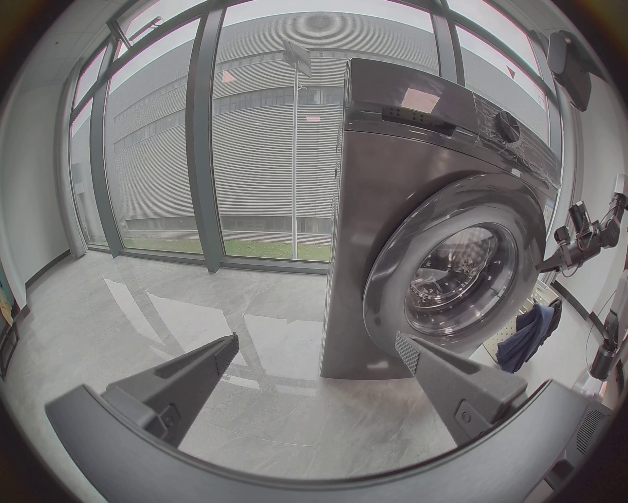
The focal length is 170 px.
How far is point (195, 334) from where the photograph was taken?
25.34 inches

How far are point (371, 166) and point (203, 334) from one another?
2.902 feet

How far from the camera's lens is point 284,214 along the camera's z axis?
1041 mm

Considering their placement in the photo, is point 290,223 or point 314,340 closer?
point 314,340

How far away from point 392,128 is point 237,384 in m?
0.801

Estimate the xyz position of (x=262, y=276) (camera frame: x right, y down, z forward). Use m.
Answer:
(-0.339, 0.167, 1.093)

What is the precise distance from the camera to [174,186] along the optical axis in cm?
95.5

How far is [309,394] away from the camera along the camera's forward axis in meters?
0.474

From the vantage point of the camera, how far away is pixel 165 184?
0.950 m

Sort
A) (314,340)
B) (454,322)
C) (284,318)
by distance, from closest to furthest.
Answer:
(454,322), (314,340), (284,318)

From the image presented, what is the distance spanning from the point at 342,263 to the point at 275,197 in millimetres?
828

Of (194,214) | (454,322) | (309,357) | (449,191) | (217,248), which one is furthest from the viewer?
(217,248)

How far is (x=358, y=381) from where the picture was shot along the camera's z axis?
0.516m

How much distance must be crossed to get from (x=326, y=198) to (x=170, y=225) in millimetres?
1215

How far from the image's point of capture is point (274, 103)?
0.743 meters

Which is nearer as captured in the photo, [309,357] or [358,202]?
[358,202]

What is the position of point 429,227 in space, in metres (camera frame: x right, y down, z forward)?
(0.175, -0.036, 0.226)

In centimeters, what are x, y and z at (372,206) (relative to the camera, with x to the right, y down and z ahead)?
(9.1, -6.9, 25.0)

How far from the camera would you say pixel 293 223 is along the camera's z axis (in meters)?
1.062

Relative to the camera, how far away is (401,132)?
0.636ft

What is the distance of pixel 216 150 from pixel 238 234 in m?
0.575

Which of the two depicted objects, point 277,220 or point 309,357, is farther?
point 277,220

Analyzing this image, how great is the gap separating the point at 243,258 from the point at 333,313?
3.303 feet
